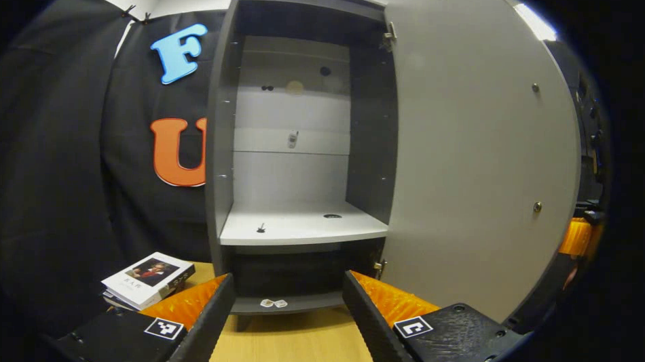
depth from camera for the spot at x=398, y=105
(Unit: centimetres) Approximately 40.9 cm.
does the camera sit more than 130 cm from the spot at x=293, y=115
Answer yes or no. no
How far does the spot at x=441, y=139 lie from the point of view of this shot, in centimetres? Maybe 31.1 cm.
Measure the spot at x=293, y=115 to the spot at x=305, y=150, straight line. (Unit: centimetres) It comes to 12.0 cm.
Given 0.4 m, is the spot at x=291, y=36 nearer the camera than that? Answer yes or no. no
